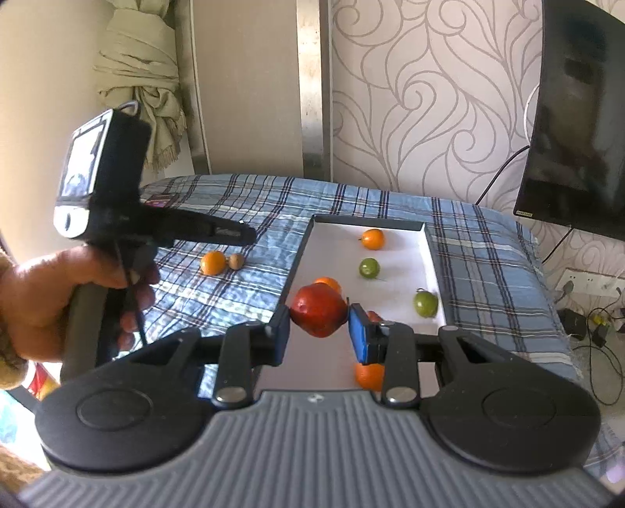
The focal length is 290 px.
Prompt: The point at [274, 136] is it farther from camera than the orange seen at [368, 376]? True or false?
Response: true

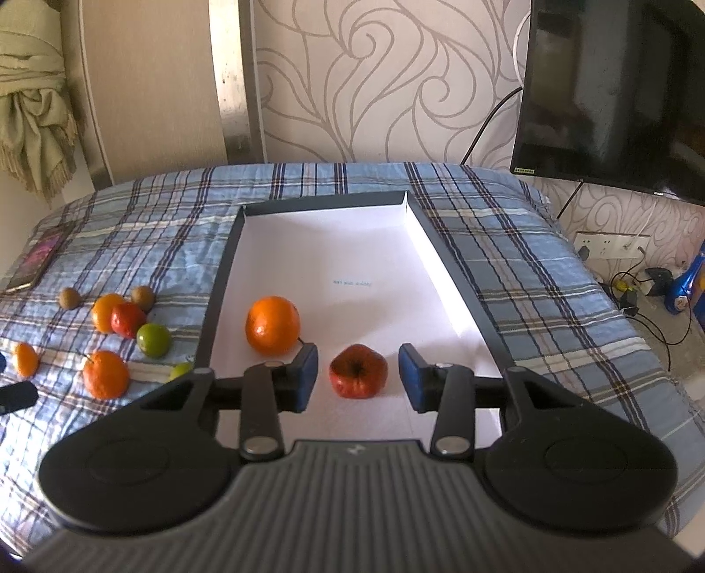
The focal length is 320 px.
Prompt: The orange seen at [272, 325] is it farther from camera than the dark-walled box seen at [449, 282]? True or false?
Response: false

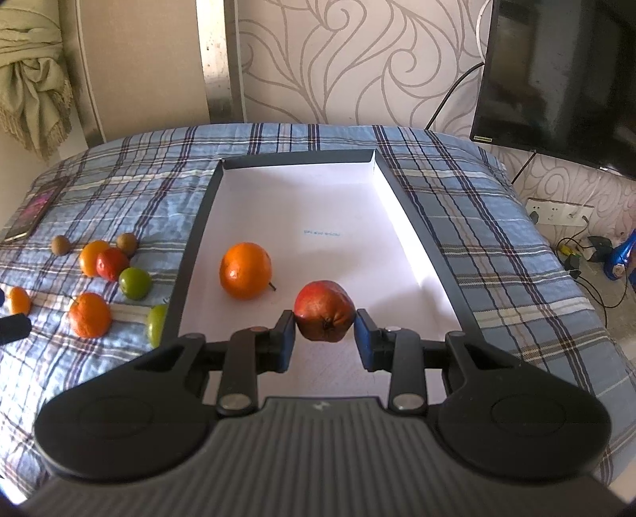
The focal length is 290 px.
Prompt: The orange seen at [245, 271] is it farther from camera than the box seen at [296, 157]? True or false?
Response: false

